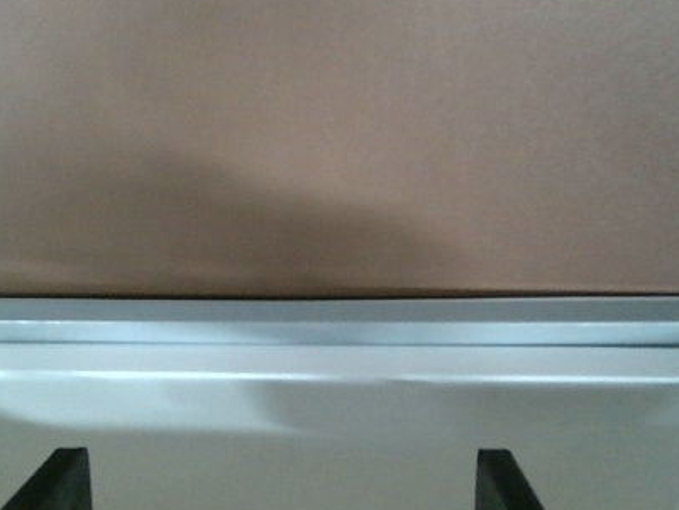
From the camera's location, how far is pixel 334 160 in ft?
0.561

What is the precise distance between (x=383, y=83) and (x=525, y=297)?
3.11 inches

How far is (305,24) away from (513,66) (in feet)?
0.162

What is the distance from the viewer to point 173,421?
199 millimetres

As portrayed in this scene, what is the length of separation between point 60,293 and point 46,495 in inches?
3.64

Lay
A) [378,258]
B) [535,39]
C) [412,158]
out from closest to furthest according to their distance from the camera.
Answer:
[535,39] → [412,158] → [378,258]

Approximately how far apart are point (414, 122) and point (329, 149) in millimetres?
23

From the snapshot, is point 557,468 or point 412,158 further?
point 557,468

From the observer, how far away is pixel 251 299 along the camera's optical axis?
0.205 meters

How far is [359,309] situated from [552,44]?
8.8 cm

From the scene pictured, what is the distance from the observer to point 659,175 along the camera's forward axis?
16.7 centimetres

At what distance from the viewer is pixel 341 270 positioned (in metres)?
0.193

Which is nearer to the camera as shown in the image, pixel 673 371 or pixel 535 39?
pixel 535 39

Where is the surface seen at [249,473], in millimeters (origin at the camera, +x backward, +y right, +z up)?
(-214, -29, -71)

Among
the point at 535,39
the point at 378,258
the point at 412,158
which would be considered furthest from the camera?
the point at 378,258

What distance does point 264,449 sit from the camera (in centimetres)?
20.5

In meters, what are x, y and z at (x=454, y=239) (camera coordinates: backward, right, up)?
(-0.184, 0.032, 0.004)

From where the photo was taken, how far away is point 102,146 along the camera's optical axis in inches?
6.79

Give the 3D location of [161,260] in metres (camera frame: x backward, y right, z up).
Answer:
(-0.195, -0.053, -0.001)

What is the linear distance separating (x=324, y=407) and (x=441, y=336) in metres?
0.039

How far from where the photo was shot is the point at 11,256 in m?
0.198

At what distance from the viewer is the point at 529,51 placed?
150 mm
